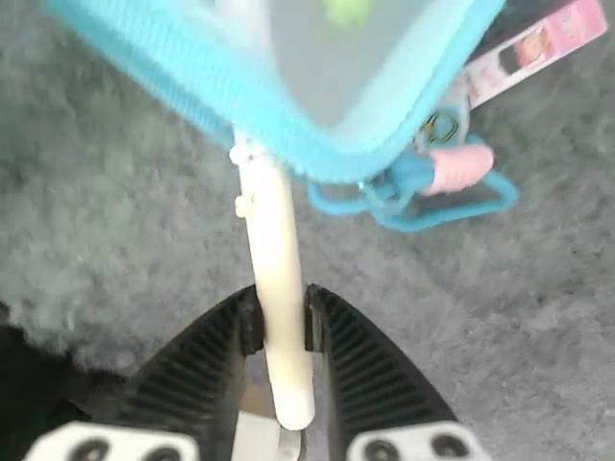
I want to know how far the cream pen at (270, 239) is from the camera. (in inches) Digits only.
4.6

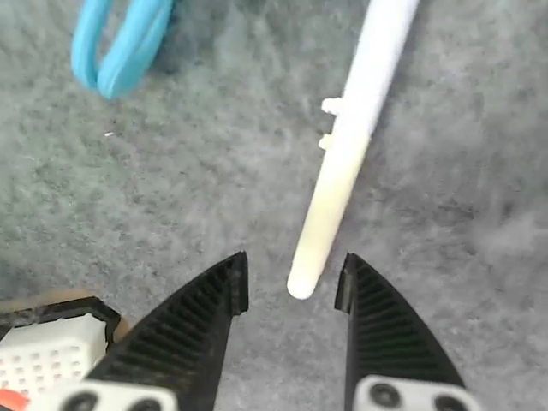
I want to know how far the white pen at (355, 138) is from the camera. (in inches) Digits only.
4.8

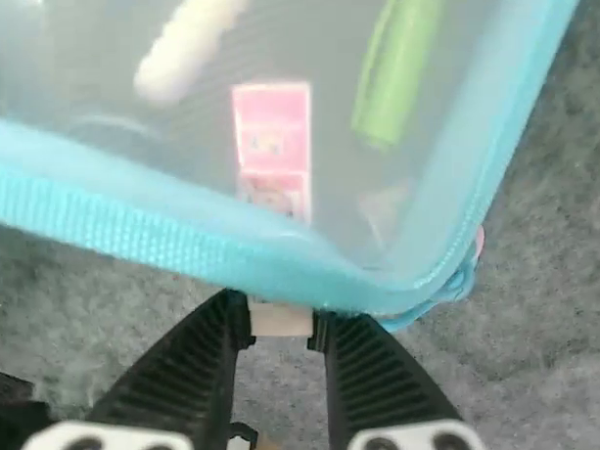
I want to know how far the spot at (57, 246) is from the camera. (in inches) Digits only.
8.4

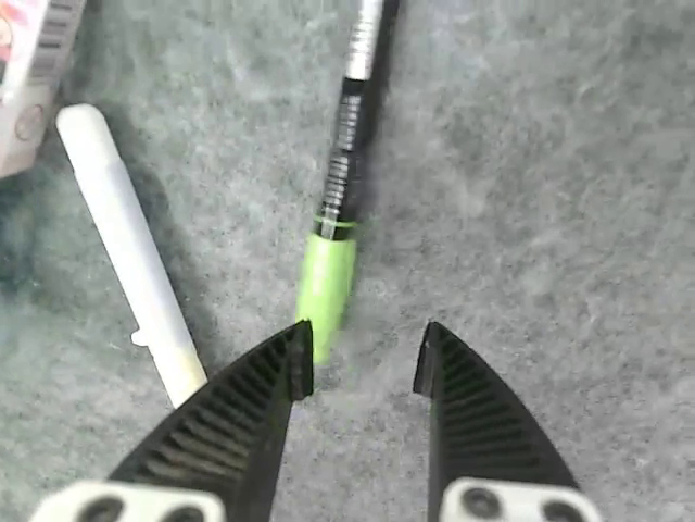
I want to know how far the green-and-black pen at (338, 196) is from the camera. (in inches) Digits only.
5.4

